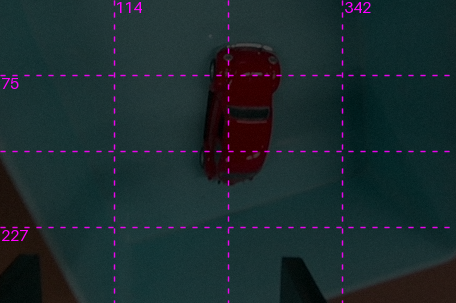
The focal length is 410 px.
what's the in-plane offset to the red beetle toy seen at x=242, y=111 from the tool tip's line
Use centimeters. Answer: right 4.6 / up 5.0
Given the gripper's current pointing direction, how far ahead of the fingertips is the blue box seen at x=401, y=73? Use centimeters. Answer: 11.3
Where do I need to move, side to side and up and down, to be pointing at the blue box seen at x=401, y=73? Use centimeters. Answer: right 15.0 / up 7.6
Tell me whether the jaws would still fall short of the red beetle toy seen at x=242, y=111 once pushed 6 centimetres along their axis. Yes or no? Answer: yes
